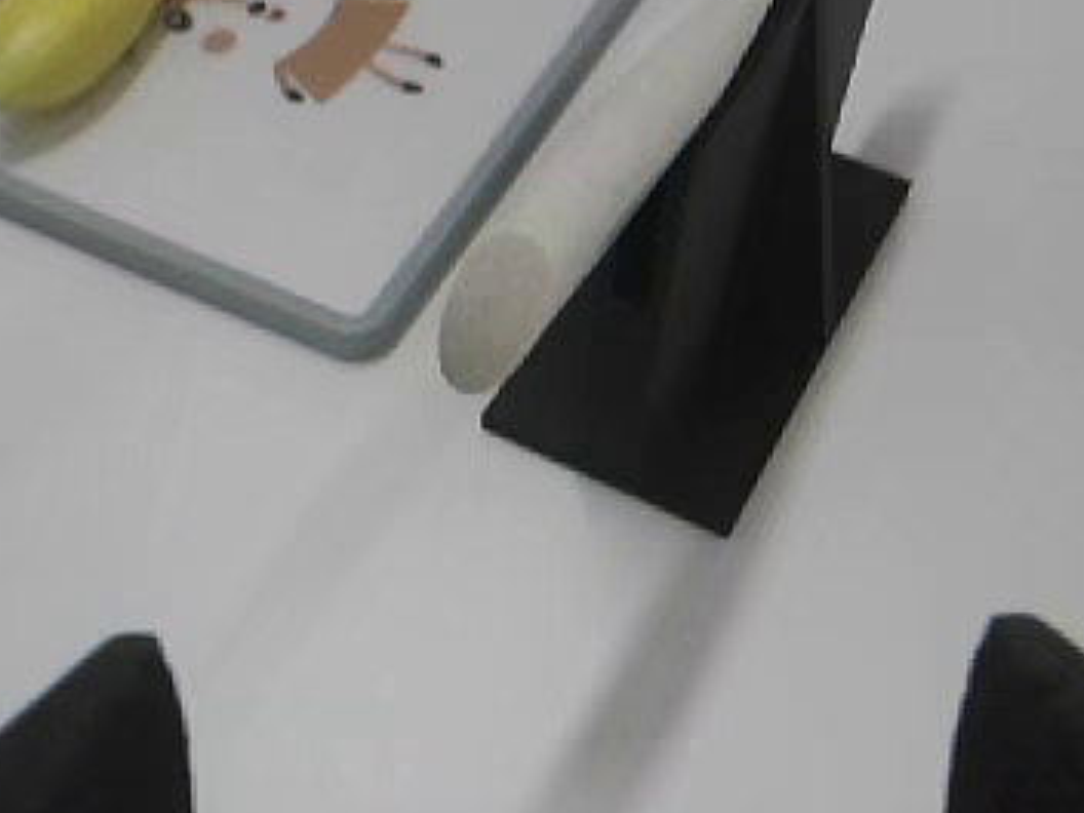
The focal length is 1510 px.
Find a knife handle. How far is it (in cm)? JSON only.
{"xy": [586, 183], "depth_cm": 27.7}
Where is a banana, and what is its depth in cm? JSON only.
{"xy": [75, 13], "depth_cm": 46.2}
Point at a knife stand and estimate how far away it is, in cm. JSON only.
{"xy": [663, 383], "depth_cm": 38.7}
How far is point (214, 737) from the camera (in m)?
0.36
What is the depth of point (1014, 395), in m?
0.44
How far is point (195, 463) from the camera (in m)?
0.41
